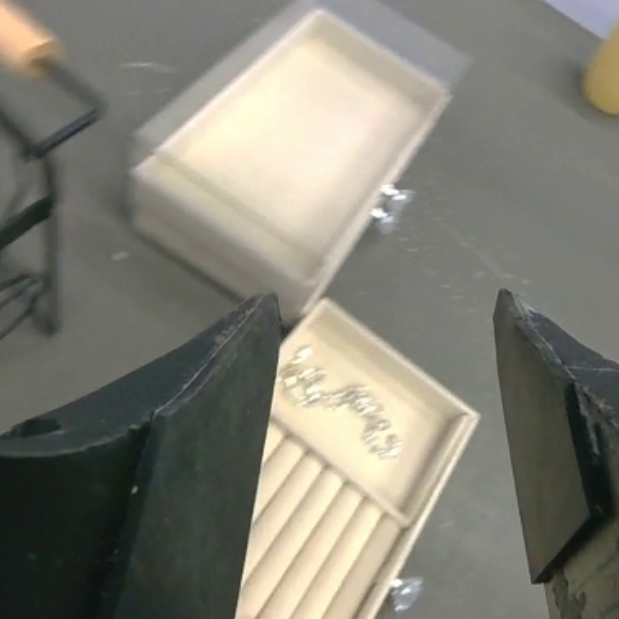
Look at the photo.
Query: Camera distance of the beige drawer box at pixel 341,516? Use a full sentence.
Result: The z-distance from the camera to the beige drawer box at pixel 341,516 is 376 mm.
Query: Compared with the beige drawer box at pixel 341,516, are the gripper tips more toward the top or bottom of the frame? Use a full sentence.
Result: The gripper tips are nearer the top of the frame than the beige drawer box at pixel 341,516.
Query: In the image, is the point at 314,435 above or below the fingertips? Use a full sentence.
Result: The point at 314,435 appears below the fingertips in the image.
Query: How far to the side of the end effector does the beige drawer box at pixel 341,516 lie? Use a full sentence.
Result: The off-center distance of the beige drawer box at pixel 341,516 from the gripper centerline is 24 mm to the left.
